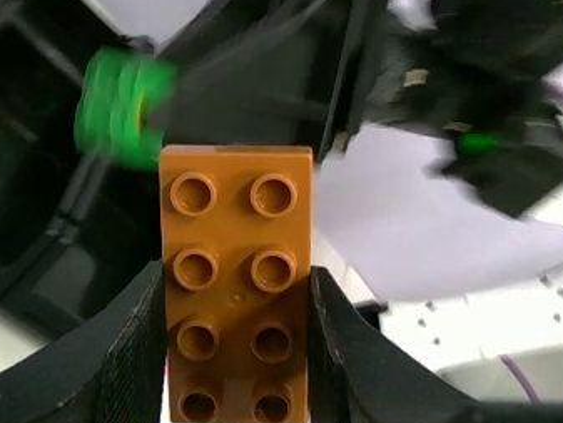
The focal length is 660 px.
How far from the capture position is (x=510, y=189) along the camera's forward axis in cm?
37.5

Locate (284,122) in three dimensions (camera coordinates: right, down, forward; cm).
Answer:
(0.1, -3.8, 28.2)

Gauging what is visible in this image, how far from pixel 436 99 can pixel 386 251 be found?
0.596m

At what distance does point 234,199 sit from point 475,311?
47.9cm

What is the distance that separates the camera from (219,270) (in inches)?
5.37

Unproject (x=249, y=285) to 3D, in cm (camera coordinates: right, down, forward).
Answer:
(-0.7, 1.5, 13.8)

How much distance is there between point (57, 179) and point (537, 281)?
420 mm

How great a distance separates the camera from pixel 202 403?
0.144 m

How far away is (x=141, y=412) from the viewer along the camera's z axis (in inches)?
4.24

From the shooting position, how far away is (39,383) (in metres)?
0.081

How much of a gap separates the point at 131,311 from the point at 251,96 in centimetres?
16.9

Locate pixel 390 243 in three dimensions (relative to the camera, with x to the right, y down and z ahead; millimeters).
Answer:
(151, 44, 917)

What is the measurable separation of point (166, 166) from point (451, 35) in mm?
235

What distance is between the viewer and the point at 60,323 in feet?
1.495

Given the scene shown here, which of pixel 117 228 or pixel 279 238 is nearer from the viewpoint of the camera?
pixel 279 238

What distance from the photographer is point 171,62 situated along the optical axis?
0.283 m

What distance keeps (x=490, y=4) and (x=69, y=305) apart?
37.7 cm

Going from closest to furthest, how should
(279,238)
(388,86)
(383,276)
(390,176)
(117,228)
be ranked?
(279,238)
(388,86)
(117,228)
(390,176)
(383,276)

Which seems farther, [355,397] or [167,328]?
[167,328]

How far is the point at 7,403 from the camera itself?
72mm

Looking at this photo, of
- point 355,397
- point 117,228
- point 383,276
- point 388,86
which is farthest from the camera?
point 383,276

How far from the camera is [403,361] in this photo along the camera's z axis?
92 mm

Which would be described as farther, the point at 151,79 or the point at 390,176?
the point at 390,176
